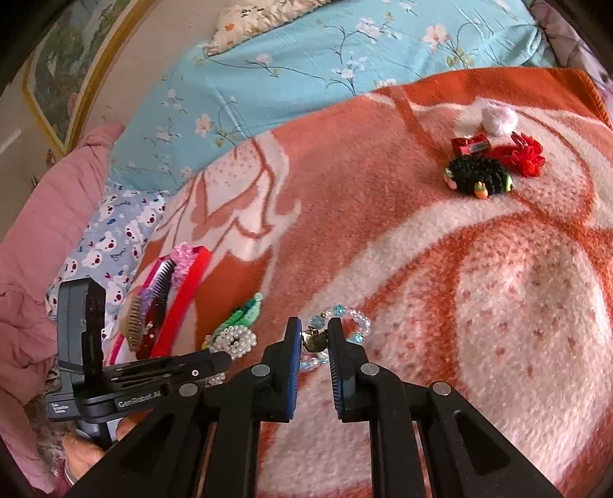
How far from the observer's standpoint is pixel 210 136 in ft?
1.76

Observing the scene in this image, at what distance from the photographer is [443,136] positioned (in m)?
0.25

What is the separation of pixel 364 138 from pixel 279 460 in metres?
0.42

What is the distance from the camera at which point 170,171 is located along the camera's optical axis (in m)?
0.64

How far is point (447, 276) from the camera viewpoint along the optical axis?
15.6 centimetres

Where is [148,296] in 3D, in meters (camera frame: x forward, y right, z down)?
(0.406, -0.326, 0.093)

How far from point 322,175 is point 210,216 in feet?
0.94

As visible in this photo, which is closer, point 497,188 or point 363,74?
point 497,188

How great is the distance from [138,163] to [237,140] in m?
0.41

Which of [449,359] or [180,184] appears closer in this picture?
[449,359]

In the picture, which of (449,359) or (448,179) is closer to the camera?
(449,359)

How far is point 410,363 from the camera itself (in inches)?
5.13

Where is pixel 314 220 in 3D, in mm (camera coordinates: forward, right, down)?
(316, 10, -38)

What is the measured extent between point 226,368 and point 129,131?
0.78m

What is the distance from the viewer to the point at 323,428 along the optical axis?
12.4cm

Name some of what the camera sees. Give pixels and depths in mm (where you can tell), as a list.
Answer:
- white pompom [500, 119]
- light blue floral bedsheet [269, 75]: 414 mm
- small bronze charm [313, 340]: 118 mm

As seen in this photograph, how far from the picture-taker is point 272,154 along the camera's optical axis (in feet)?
1.55

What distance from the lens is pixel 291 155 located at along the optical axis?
0.45 m
